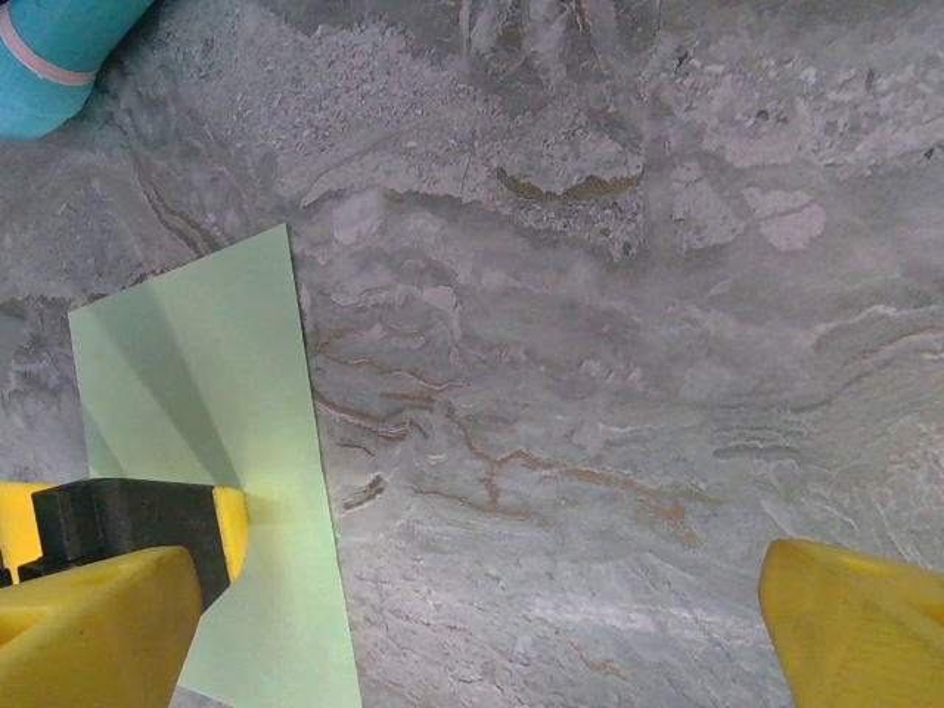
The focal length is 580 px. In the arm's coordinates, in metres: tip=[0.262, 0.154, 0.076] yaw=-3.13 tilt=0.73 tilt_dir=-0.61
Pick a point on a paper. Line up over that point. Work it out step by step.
Paper: pixel (195, 390)
Spot straight below the gripper: (625, 484)
Offset right in the image ≈ -0.192 m
Offset up in the image ≈ 0.016 m
Image right, in the arm's axes = (cos(yaw), sin(yaw)) = (cos(-3.13), sin(-3.13)) = (-1.000, -0.012)
Image up, in the arm's axes = (-sin(yaw), cos(yaw)) = (0.012, -1.000)
Move = offset right · image right + offset up · image up = -0.192 · (-1.000, -0.012) + 0.016 · (0.012, -1.000) = (0.192, -0.014) m
Goal = tip + move = (0.262, 0.154) + (0.192, -0.014) = (0.454, 0.140) m
Length of the move = √(0.192² + (-0.014)²) = 0.193 m
Lined up to begin with (within 0.02 m)? 0.193 ≥ 0.02, so no
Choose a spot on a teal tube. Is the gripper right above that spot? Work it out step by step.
Teal tube: pixel (67, 36)
Spot straight below the gripper: (625, 484)
Offset right in the image ≈ -0.219 m
Offset up in the image ≈ 0.164 m
Image right, in the arm's axes = (cos(yaw), sin(yaw)) = (cos(-3.13), sin(-3.13)) = (-1.000, -0.012)
Image up, in the arm's axes = (-sin(yaw), cos(yaw)) = (0.012, -1.000)
Move = offset right · image right + offset up · image up = -0.219 · (-1.000, -0.012) + 0.164 · (0.012, -1.000) = (0.221, -0.161) m
Goal = tip + move = (0.262, 0.154) + (0.221, -0.161) = (0.483, -0.007) m
Length of the move = √(0.221² + (-0.161)²) = 0.273 m
Lined up (within 0.02 m)? 0.273 ≥ 0.02, so no
